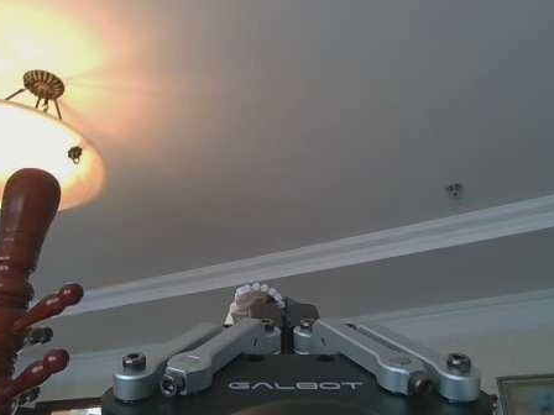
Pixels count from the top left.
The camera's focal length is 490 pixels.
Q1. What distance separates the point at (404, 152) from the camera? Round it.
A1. 2.1 metres

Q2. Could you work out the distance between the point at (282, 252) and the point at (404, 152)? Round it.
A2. 1.1 metres

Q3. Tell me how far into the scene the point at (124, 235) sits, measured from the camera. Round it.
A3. 2.8 metres

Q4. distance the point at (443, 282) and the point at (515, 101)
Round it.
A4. 1.5 metres

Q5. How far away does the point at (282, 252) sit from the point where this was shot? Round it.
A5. 3.0 metres

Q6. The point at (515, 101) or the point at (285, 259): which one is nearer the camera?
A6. the point at (515, 101)

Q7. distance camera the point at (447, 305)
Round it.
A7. 3.4 metres

